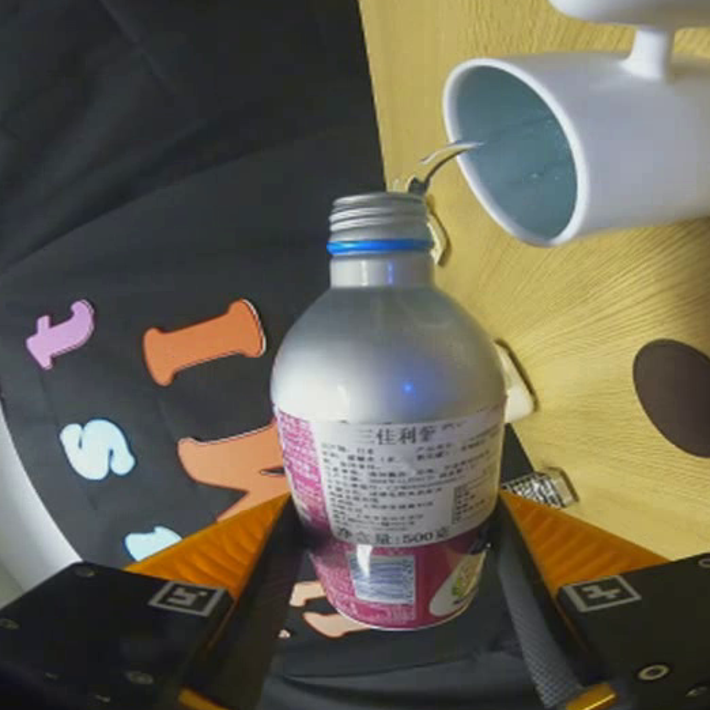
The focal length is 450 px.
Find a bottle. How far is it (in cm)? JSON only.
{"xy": [391, 395], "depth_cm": 9.9}
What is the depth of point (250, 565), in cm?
9.6
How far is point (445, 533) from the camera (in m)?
0.111
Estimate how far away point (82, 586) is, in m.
0.067
